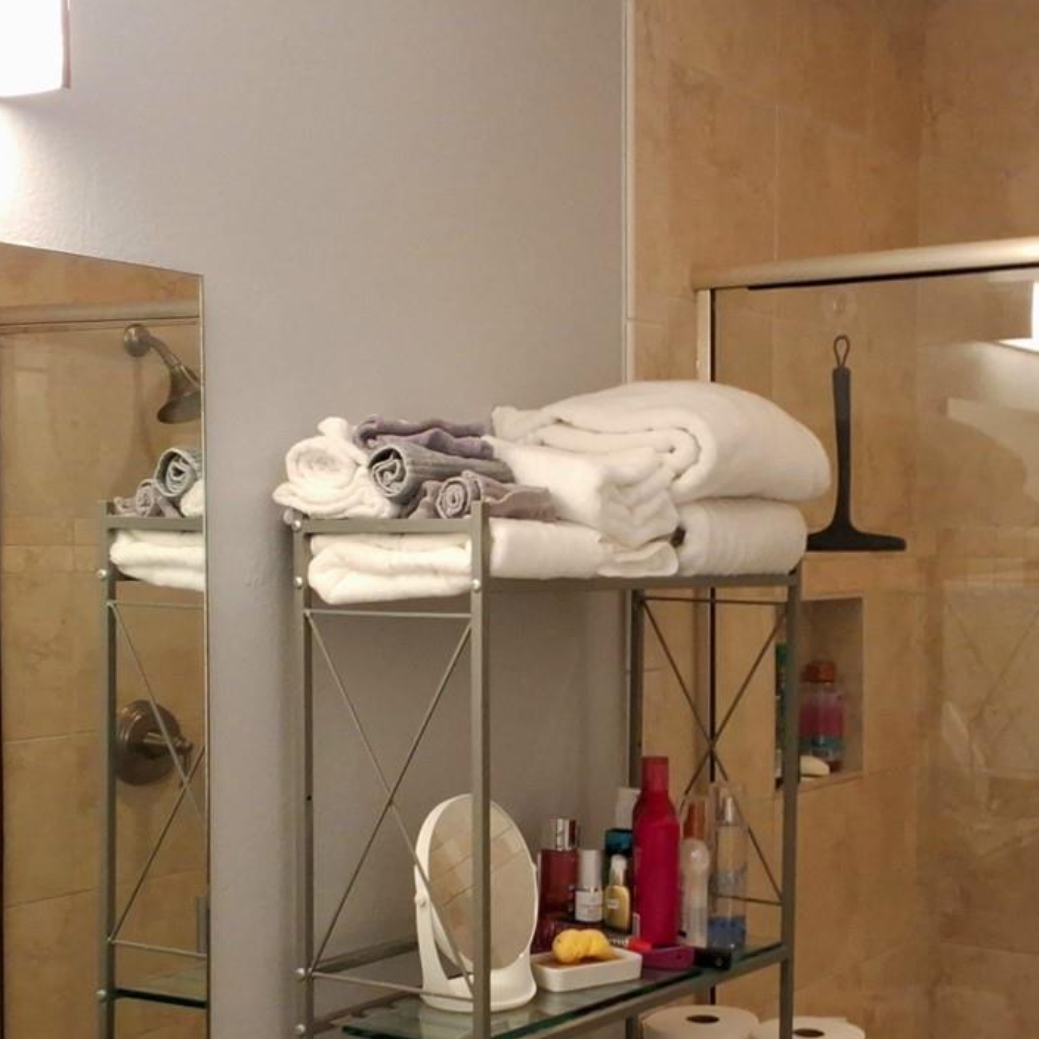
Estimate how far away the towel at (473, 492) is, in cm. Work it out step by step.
Endpoints: (408, 512), (555, 511)
True size ≈ 14.4 cm
Size in the image = √((555 - 408)² + (512 - 511)²) = 147 px
Focal length ≈ 1910 px
Depth = focal length × true size / size in the image = 1910 × 14.4 / 147 = 187.1 cm
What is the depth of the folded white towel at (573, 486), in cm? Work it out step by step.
Endpoints: (497, 457), (667, 469)
True size ≈ 17.8 cm
Size in the image = √((667 - 497)² + (469 - 457)²) = 170 px
Depth = focal length × true size / size in the image = 1910 × 17.8 / 170 = 200.0 cm
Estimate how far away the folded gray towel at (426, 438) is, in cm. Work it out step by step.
Endpoints: (354, 431), (488, 443)
True size ≈ 13.9 cm
Size in the image = √((488 - 354)² + (443 - 431)²) = 135 px
Depth = focal length × true size / size in the image = 1910 × 13.9 / 135 = 196.7 cm
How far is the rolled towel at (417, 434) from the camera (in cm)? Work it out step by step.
Endpoints: (355, 431), (488, 443)
True size ≈ 13.8 cm
Size in the image = √((488 - 355)² + (443 - 431)²) = 134 px
Depth = focal length × true size / size in the image = 1910 × 13.8 / 134 = 196.7 cm
